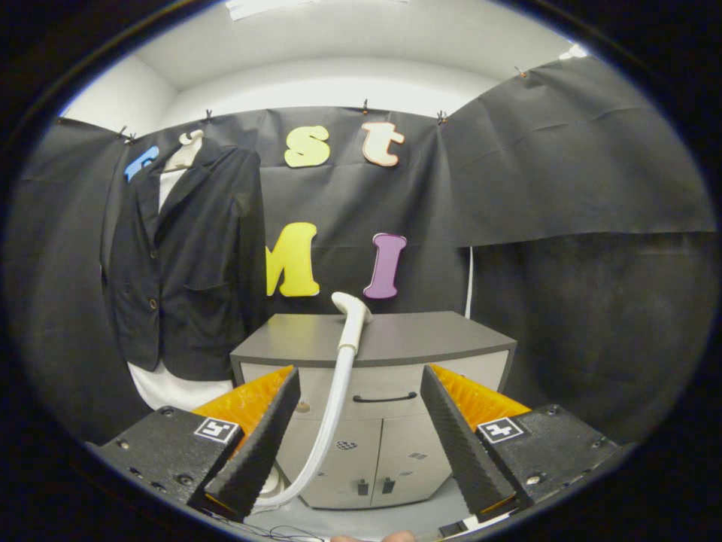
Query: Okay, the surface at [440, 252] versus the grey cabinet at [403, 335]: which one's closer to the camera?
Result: The nearer one is the grey cabinet at [403, 335].
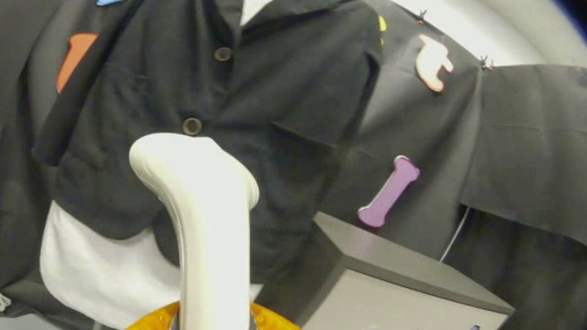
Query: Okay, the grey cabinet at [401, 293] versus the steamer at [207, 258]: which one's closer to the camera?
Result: The nearer one is the steamer.
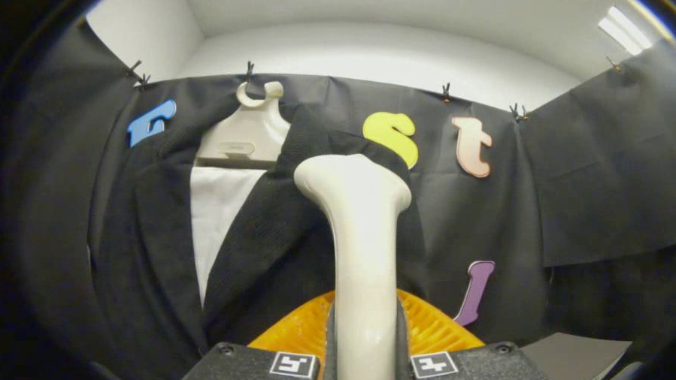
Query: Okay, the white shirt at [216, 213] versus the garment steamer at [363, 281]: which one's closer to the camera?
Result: The nearer one is the garment steamer.
